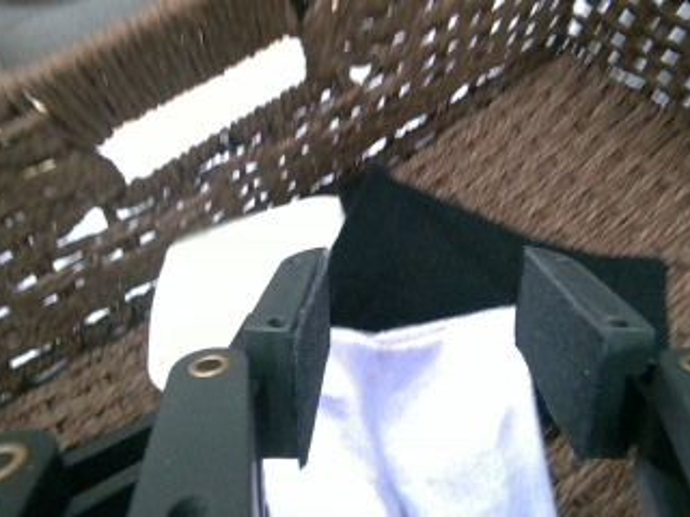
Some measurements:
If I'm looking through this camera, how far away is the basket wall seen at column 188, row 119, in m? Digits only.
0.172
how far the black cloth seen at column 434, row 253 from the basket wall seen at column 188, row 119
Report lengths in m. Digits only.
0.100
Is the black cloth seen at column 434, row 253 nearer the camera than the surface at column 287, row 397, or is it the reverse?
surface at column 287, row 397
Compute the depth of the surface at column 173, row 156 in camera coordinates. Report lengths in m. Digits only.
0.173
